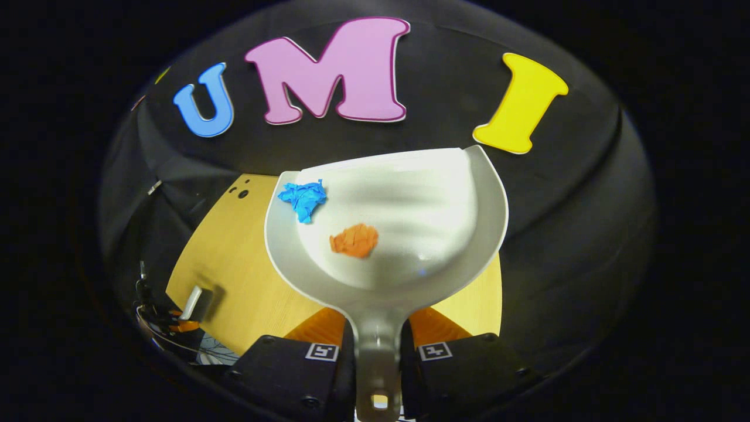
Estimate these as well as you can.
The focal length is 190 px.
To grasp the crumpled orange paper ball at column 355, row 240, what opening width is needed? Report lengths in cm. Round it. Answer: Roughly 4cm.
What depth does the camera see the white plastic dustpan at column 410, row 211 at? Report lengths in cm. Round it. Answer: Roughly 17cm from the viewpoint.
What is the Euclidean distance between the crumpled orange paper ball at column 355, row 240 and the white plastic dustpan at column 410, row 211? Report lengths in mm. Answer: Best guess: 59mm.
